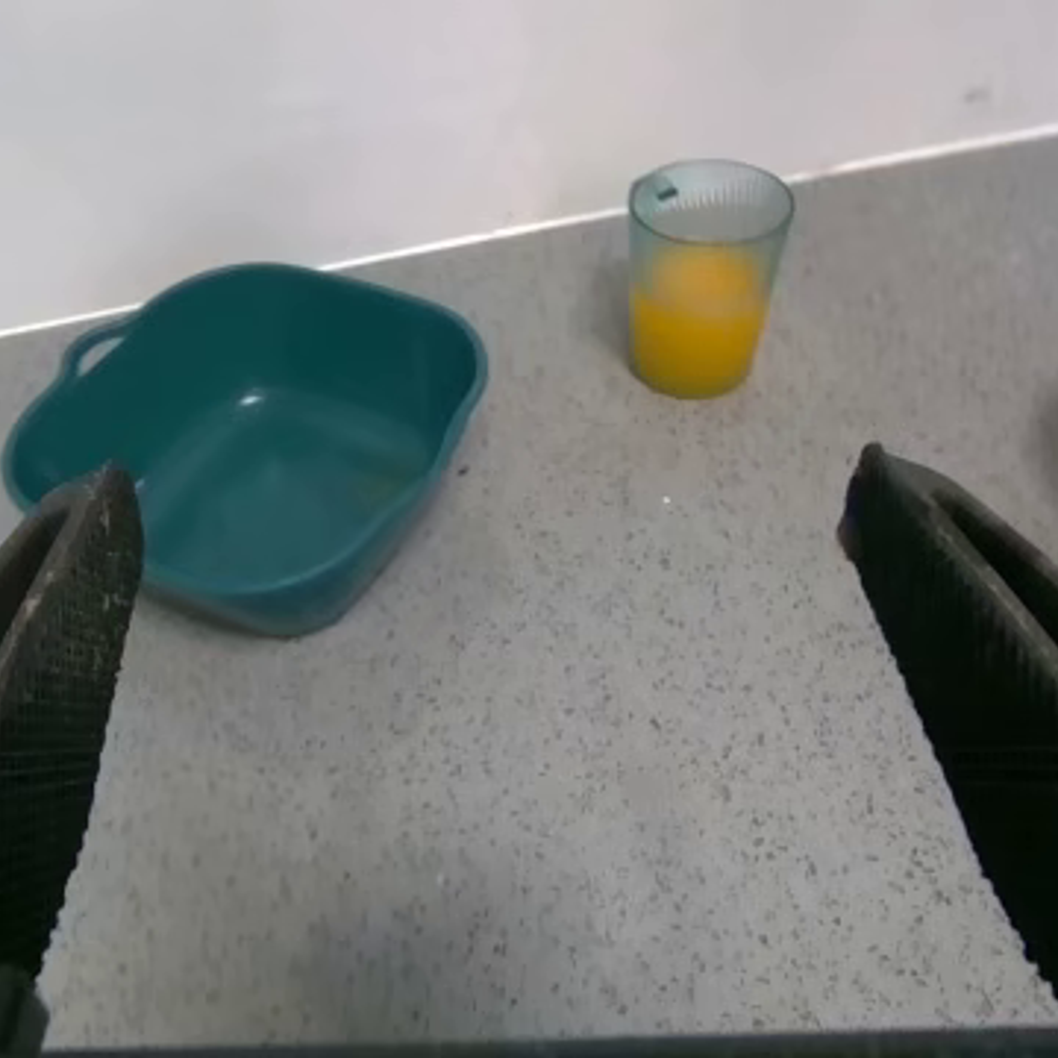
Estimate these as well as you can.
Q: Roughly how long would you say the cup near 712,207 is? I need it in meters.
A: 0.130 meters
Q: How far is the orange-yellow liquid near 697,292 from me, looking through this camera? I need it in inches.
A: 19.6 inches
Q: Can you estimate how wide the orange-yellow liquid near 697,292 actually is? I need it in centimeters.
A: 6.9 centimeters
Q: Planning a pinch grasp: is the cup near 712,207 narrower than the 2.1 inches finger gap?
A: no
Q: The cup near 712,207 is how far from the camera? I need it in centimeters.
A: 53.1 centimeters
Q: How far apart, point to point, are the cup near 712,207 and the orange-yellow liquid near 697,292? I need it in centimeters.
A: 6.8 centimeters
